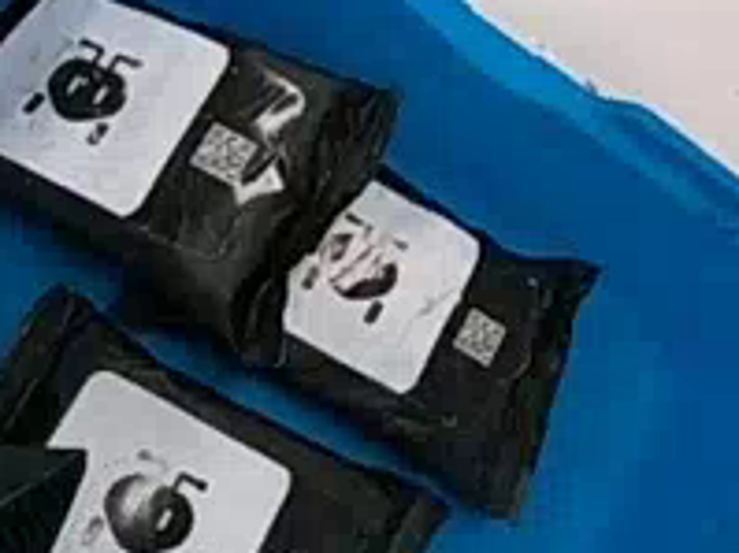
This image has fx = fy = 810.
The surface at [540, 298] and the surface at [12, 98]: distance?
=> ~7.0 in
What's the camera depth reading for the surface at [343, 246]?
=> ~10.0 in
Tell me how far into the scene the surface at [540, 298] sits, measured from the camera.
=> ~10.9 in
